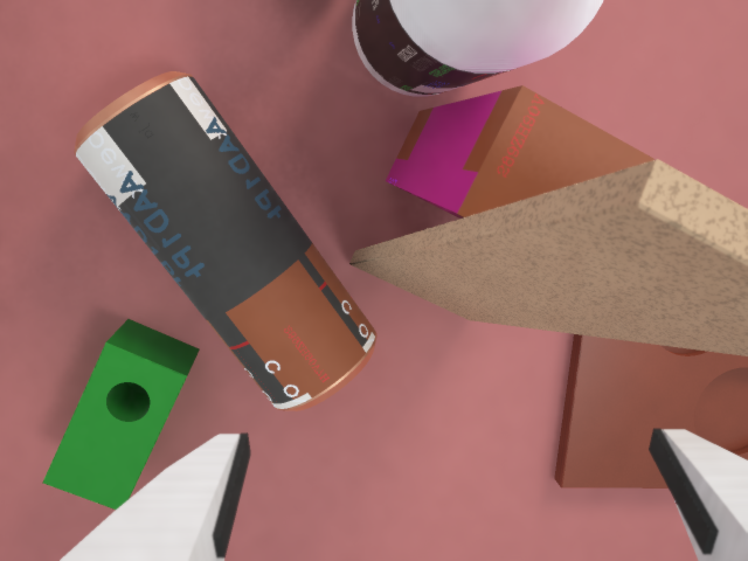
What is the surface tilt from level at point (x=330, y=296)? 54 deg
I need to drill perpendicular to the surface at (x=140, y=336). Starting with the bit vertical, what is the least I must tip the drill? 90 deg
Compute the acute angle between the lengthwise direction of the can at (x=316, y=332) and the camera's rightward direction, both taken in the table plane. 56 deg
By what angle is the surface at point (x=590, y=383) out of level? 0 deg
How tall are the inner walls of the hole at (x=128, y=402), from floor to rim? 0.031 meters
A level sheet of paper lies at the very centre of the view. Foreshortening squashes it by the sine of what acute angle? 76 deg
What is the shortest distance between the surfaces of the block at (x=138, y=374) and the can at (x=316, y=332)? 0.019 meters
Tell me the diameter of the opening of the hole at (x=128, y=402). 0.017 meters
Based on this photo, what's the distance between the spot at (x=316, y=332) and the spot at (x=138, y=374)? 0.075 meters
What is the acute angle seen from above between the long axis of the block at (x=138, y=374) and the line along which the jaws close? 62 deg
